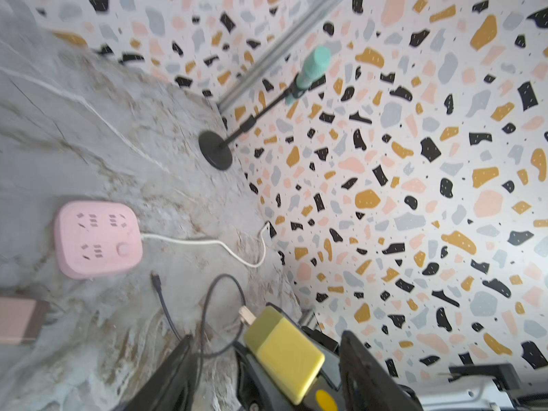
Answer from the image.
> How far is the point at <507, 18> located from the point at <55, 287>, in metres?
0.911 metres
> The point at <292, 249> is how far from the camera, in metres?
0.762 metres
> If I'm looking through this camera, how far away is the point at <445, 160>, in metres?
0.570 metres
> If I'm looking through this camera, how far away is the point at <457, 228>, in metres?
0.572 metres
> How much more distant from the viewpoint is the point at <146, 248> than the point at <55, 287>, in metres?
0.113 metres
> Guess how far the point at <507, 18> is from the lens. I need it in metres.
0.507 metres
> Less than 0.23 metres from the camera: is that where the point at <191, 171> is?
no
